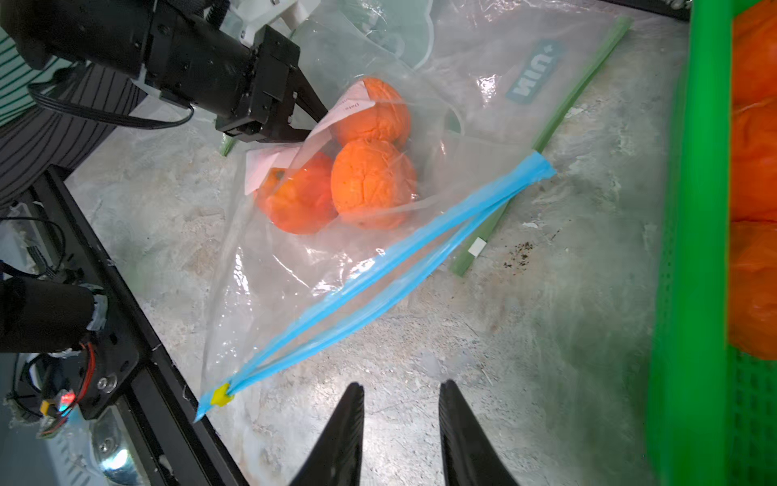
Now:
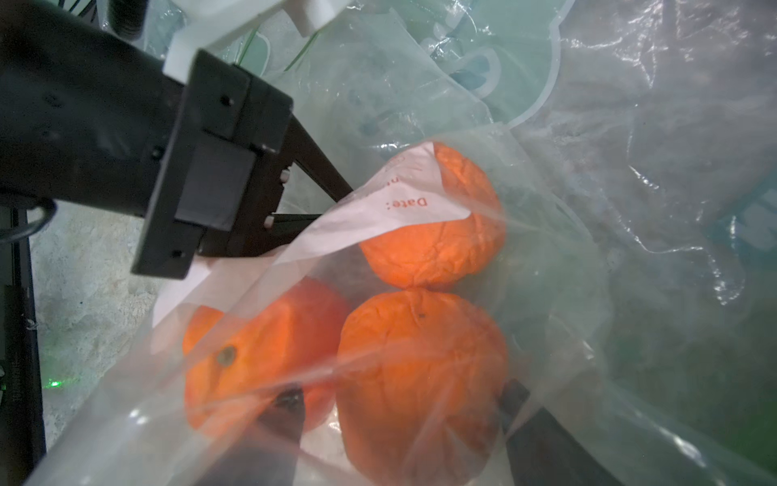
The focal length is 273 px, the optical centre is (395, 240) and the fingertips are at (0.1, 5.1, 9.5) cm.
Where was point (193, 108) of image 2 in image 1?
[266, 46]
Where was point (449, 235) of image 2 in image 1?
[381, 113]
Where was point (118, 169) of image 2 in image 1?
[231, 80]
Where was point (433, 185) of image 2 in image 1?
[364, 97]
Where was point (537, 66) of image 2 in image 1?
[422, 38]
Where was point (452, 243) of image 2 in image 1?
[384, 117]
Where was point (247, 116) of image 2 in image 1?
[284, 51]
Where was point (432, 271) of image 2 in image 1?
[377, 134]
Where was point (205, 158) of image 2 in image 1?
[271, 67]
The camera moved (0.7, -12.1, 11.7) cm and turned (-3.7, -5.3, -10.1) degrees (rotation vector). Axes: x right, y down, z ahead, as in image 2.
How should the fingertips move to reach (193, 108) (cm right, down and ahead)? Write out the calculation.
In image 1: (266, 46)
Lens distortion: small
Corrected for the turn = (266, 46) rotated by (3.7, 5.3, 10.1) degrees = (327, 7)
Shift in x = 327 - 193 = 134 px
Pixels from centre = 327 - 395 = -68 px
Depth = (focal length * move right - pixels from centre * move ahead) / shift = (273 * 0.7 - (-68) * 11.7) / 134 = (191.1 - (-795.6)) / 134 = 986.7 / 134 = 7.4 cm
Right of the camera ≈ -5.5 cm
Down from the camera ≈ -3.3 cm
Offset = (right, down, depth) - fingertips = (-5.5, -3.3, 7.4) - (0.1, 5.1, 9.5) = (-5.6, -8.4, -2.1) cm
Between the fingers? no
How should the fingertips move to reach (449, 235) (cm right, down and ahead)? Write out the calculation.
In image 1: (381, 113)
Lens distortion: small, but non-square pixels can throw off triangulation
Estimated depth ≈ 10.4 cm
Right of the camera = (x - centre x) * depth / focal length = (449 - 395) * 10.4 / 273 = 2.1 cm
Down from the camera = (y - centre y) * depth / focal length = (235 - 240) * 10.4 / 273 = -0.2 cm
Offset = (right, down, depth) - fingertips = (2.1, -0.2, 10.4) - (0.1, 5.1, 9.5) = (2.0, -5.3, 0.9) cm
Between the fingers? no
